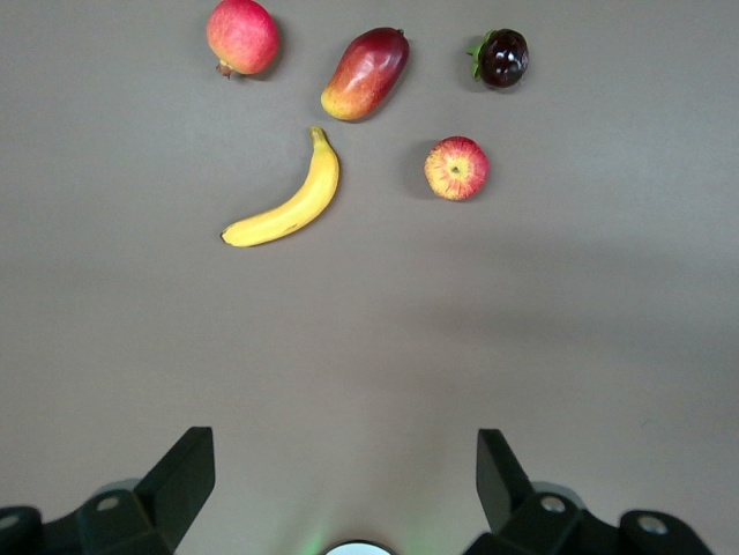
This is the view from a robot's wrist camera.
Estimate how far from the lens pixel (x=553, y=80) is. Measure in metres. Its depth is about 0.547 m.
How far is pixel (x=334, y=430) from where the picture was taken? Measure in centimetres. About 67.0 cm from the camera.
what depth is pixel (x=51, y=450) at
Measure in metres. I'd estimate 0.709 m.
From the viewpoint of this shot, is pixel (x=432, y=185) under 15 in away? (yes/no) No
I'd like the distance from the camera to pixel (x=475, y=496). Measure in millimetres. It's 679 mm away.
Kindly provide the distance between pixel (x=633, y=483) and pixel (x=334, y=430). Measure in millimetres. roughly 452 mm
